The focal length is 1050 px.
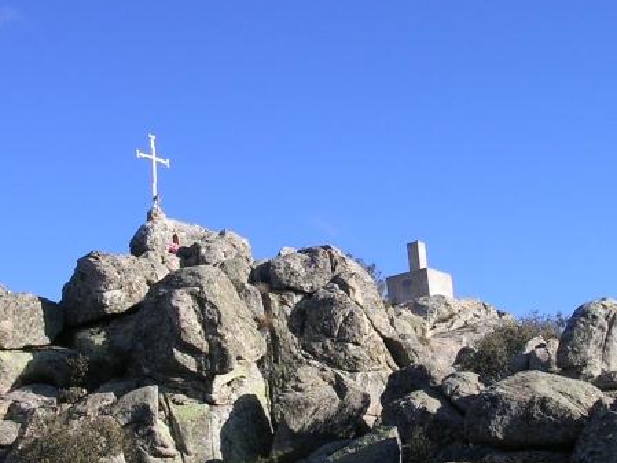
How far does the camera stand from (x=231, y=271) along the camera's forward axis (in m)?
32.4

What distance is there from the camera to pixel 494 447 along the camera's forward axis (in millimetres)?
20795

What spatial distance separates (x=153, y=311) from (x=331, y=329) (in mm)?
5285

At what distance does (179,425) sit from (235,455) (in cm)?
160

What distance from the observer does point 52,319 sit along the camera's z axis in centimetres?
3116

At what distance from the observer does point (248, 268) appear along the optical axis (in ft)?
109

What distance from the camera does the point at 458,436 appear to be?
21850 mm

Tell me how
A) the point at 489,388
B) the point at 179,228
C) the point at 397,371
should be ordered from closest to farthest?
1. the point at 489,388
2. the point at 397,371
3. the point at 179,228

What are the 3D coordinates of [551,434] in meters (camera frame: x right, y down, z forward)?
(4.74, 3.96, 20.45)

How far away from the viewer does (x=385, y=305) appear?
3374cm

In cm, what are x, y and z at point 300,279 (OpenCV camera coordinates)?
(-25, 148, 3235)

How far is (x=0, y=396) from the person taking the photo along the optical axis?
93.1 feet

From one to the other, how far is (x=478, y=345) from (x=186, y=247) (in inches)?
434

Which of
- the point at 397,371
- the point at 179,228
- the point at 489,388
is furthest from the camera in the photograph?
the point at 179,228

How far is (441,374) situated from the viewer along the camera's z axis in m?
26.5

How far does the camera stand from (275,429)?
2656 centimetres

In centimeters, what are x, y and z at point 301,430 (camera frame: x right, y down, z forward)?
(-16, 478, 2526)

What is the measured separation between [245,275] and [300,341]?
3403 millimetres

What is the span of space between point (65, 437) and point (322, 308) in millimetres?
9267

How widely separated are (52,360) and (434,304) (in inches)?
643

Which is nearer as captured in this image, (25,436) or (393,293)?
(25,436)

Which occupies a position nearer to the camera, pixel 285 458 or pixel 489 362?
pixel 285 458

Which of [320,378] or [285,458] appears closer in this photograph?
[285,458]
